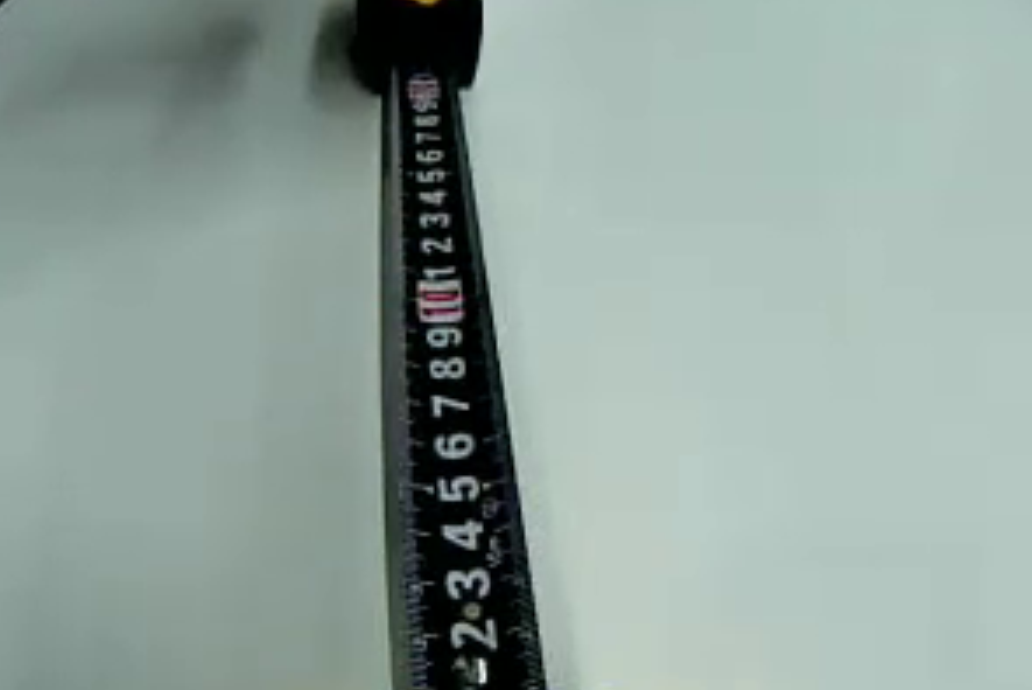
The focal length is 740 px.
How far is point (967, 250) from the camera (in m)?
0.210
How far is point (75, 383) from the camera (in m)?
0.176
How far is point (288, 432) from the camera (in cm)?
16.8
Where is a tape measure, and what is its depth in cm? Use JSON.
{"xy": [470, 653], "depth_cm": 11.6}
